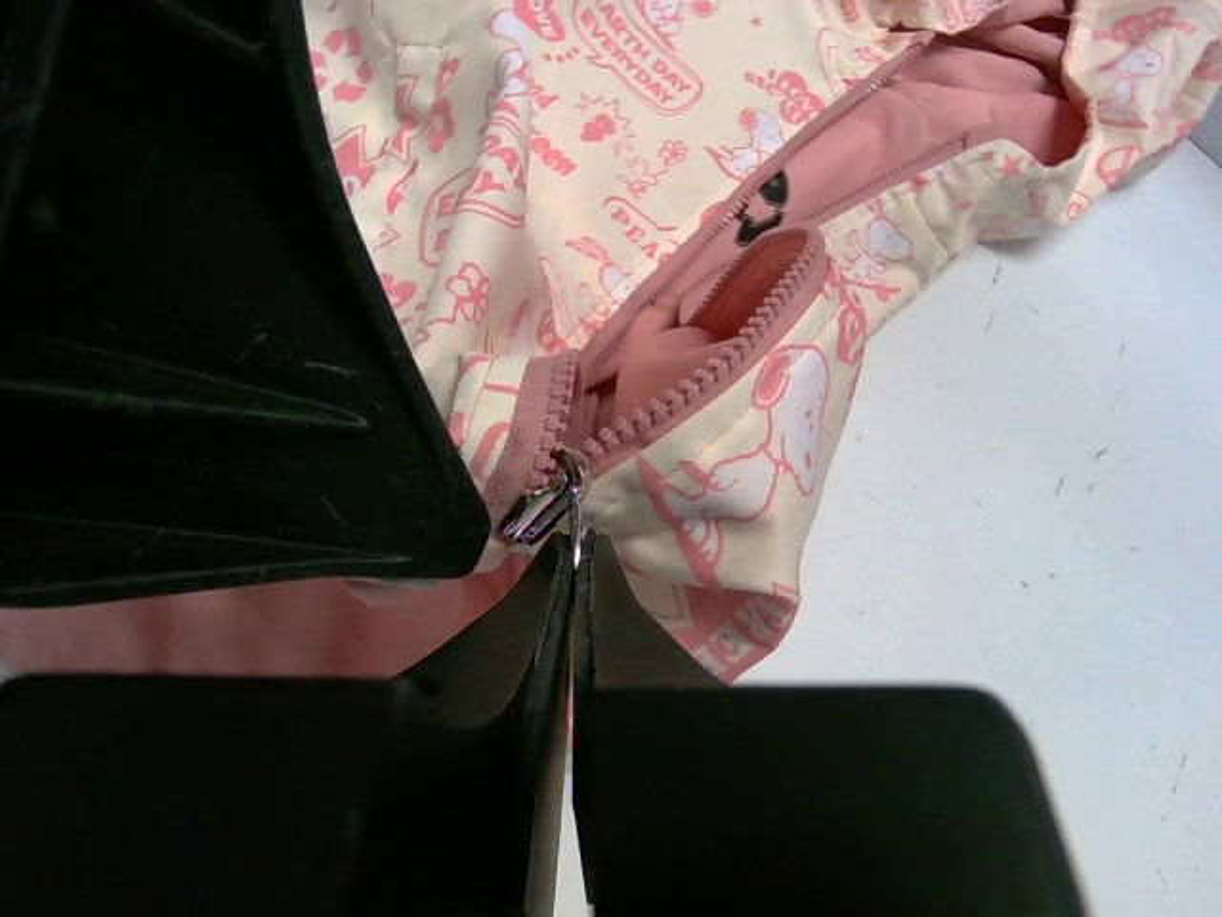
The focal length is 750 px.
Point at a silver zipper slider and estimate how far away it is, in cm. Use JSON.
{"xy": [537, 514], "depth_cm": 14.2}
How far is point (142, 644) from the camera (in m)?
0.27
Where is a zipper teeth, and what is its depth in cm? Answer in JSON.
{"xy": [676, 400], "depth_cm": 13.8}
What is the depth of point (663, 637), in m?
0.09
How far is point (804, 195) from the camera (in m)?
0.40
